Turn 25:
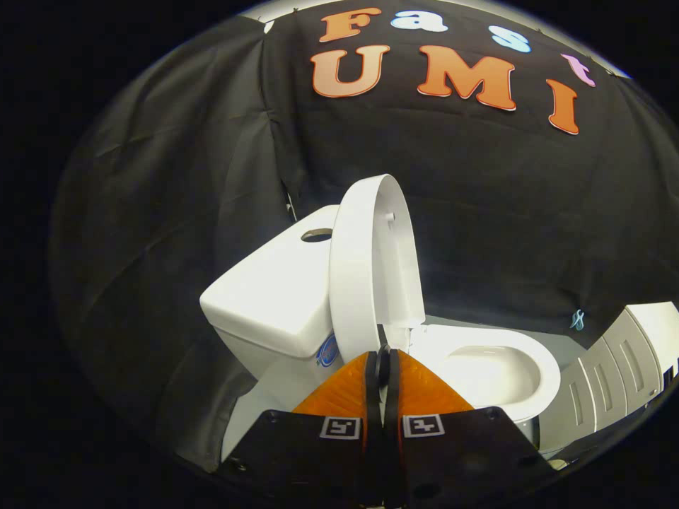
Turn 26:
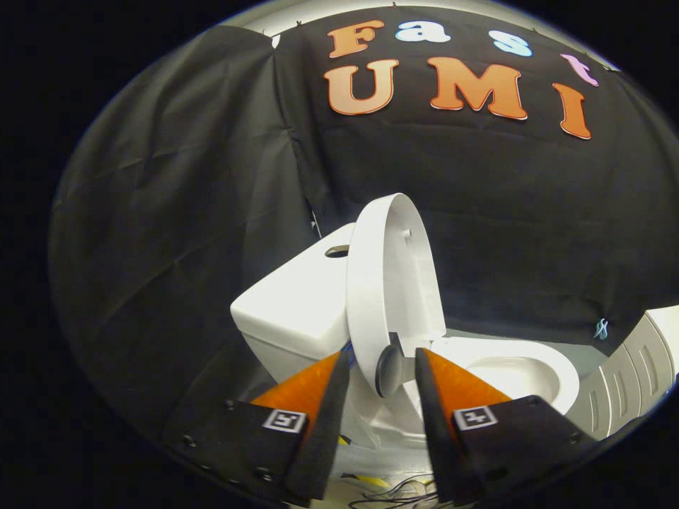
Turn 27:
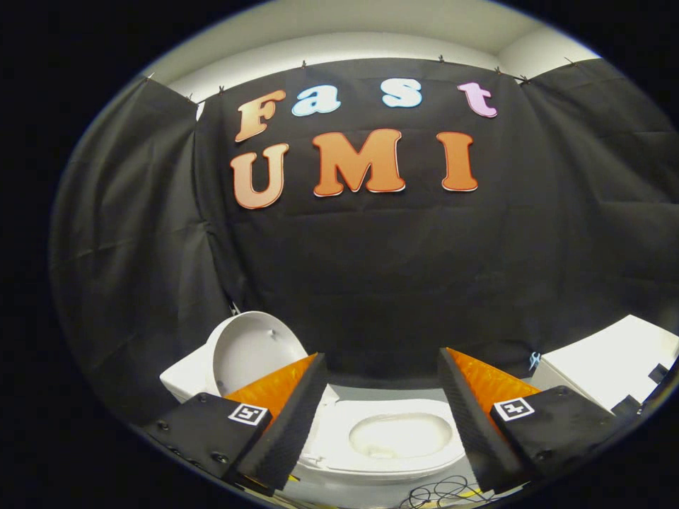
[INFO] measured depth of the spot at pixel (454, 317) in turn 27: 97.5 cm
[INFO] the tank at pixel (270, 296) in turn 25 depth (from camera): 22.1 cm
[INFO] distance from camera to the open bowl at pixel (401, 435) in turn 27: 46.7 cm
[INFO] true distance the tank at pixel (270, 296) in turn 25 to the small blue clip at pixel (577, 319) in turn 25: 152.6 cm
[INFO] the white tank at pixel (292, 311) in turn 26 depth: 22.5 cm
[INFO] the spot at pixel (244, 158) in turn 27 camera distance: 108.4 cm
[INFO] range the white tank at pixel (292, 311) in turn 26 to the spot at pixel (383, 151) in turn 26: 89.6 cm
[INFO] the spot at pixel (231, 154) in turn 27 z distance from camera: 110.3 cm
